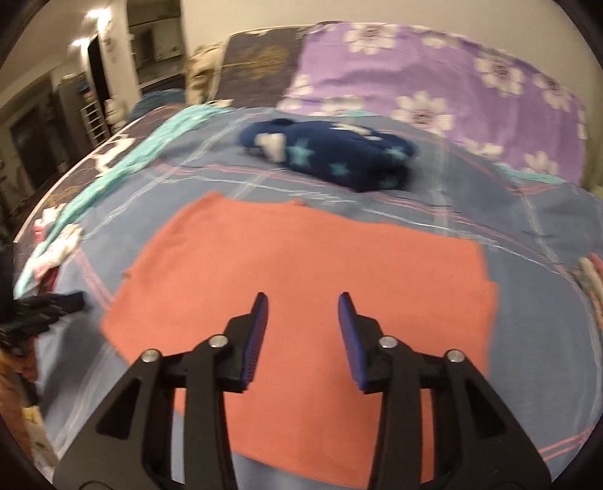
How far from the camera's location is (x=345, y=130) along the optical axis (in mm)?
383

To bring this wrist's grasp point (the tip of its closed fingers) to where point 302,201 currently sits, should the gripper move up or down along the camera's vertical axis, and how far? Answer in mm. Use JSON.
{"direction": "up", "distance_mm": 88}

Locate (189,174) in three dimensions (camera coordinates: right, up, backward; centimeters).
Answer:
(-26.1, 14.9, -48.3)

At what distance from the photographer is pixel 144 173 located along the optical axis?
518 mm

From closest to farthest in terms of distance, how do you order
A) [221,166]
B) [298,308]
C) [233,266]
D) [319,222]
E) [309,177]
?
[298,308] < [233,266] < [319,222] < [309,177] < [221,166]

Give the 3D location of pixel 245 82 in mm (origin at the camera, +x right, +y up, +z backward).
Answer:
(-291, 805, -977)

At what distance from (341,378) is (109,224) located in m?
0.503

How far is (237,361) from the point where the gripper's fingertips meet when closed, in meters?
0.064

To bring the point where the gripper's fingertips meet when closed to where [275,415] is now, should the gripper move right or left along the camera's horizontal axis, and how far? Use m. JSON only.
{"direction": "left", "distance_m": 0.021}

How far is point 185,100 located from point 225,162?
88.9 centimetres

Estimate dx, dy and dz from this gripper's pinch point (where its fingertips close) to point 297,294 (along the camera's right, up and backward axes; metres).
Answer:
(-0.005, -0.017, -0.093)

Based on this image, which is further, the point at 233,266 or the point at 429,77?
the point at 429,77

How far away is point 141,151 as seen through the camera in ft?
1.883

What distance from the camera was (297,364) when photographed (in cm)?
17.3

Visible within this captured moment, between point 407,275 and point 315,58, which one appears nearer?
point 407,275

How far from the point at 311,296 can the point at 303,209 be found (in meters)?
0.122

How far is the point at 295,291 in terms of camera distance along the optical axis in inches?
8.86

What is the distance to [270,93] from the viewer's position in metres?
0.938

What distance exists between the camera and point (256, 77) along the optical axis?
37.40 inches

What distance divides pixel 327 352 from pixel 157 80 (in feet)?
11.357

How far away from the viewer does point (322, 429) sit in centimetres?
13.2

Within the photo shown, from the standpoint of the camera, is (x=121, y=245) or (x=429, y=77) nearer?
(x=121, y=245)

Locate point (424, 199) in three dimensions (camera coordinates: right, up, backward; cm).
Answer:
(21.4, 6.9, -36.3)

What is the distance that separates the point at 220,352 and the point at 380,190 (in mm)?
353

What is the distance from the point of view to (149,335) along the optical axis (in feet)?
0.622

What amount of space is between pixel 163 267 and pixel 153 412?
23.8 centimetres

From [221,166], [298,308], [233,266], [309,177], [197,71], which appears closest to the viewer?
[298,308]
